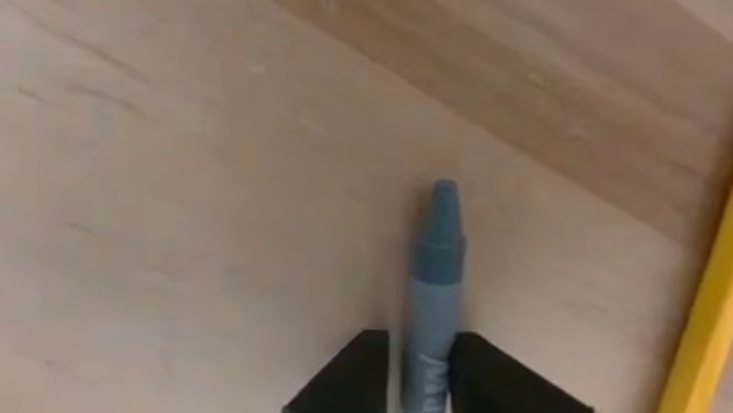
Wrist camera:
What is the depth value of pixel x=18, y=92?
Answer:
0.077 meters.
i need the depth for the grey crayon at x=416, y=380
Answer:
0.092 meters.
What's the depth of pixel x=430, y=147 in this frame?
Answer:
0.082 meters.
